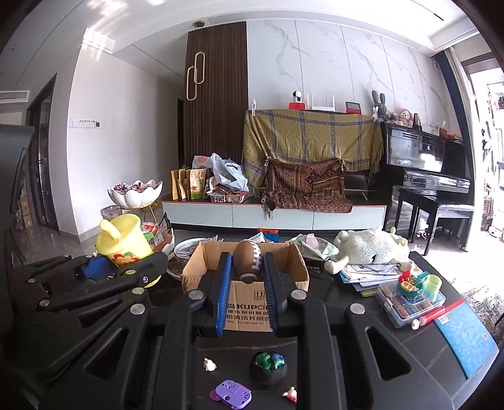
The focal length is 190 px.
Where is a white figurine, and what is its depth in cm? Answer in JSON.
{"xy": [209, 365], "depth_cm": 25.0}
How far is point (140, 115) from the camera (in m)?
2.536
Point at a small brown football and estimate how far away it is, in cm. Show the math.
Pixel: (247, 256)
Opposite edges: (232, 257), (261, 257)
Size in pixels = 261 − 232 = 29 px
True size ≈ 1.8 cm
Depth = focal length × true size ÷ size in pixels = 190 × 1.8 ÷ 29 = 11.8 cm
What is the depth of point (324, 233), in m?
1.462
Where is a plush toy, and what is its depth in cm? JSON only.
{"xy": [366, 247], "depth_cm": 49.0}
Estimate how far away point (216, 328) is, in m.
0.061
